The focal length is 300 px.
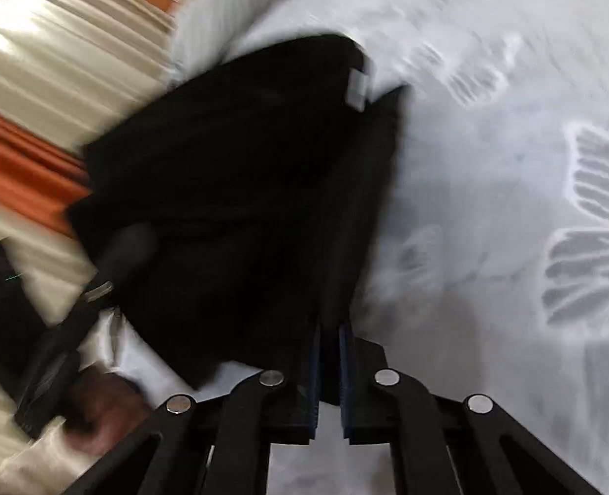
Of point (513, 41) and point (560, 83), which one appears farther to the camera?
point (513, 41)

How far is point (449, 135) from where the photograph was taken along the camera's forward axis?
171mm

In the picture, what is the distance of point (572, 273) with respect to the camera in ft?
0.318

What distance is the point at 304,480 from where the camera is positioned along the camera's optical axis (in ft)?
0.532

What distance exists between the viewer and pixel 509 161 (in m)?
0.136

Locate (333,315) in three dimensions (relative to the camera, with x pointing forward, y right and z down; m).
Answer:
(0.123, 0.012, 0.028)

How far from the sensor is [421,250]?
16.1 cm

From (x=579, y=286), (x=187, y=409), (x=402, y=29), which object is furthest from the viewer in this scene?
(x=402, y=29)

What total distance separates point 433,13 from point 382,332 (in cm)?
30.9

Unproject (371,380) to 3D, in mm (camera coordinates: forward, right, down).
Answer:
(80, 19, 38)

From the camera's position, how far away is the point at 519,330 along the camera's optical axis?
0.108 m

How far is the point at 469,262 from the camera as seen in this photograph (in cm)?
13.8

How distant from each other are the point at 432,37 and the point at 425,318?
24.6 cm

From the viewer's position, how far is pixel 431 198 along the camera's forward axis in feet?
0.549

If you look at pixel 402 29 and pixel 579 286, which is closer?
pixel 579 286

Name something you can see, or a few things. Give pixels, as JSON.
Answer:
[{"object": "pants", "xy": [234, 191]}]

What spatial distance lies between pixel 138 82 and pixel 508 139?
219.5 cm

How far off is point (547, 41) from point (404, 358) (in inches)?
9.50
